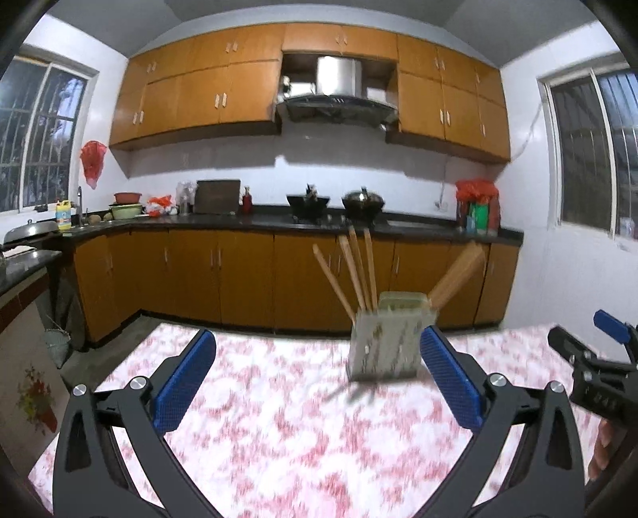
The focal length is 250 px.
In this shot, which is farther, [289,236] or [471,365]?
[289,236]

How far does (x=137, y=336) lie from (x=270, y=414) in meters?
1.594

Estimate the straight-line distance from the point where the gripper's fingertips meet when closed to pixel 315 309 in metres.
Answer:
1.468

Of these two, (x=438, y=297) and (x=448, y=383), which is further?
(x=438, y=297)

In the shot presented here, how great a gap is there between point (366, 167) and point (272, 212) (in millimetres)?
859

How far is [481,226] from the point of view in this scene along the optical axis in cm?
179.2

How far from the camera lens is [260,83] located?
55.00 inches

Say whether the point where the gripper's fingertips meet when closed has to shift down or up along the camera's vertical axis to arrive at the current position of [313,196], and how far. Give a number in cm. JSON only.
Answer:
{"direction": "up", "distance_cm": 43.6}

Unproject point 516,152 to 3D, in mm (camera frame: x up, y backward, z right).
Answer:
(917, -1445, 1699)

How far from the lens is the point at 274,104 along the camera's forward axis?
56.91 inches

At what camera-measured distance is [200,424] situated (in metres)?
0.250

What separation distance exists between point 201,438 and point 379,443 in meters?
0.231

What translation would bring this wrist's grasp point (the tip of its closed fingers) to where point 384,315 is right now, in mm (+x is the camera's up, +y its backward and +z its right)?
(-47, -209, 96)

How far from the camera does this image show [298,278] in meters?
1.517

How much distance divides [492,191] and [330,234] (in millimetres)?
1573

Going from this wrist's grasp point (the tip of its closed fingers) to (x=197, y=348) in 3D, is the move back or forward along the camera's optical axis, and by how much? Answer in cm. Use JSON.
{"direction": "back", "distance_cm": 3.8}

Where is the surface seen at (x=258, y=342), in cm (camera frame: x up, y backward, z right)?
(-17.3, -48.0, -12.3)

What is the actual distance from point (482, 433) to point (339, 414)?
0.316 meters

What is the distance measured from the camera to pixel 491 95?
1.394m

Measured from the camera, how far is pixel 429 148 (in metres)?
1.807

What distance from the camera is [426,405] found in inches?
12.29

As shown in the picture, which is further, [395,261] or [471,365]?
[395,261]

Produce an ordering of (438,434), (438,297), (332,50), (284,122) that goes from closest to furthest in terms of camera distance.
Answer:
(438,434), (438,297), (332,50), (284,122)

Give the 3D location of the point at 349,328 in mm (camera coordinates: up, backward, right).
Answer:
(-474, -1610, 209)

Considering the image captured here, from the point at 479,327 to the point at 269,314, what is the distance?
66.20 inches

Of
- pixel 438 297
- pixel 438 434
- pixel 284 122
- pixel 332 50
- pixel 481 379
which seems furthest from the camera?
pixel 284 122

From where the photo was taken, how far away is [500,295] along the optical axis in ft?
5.194
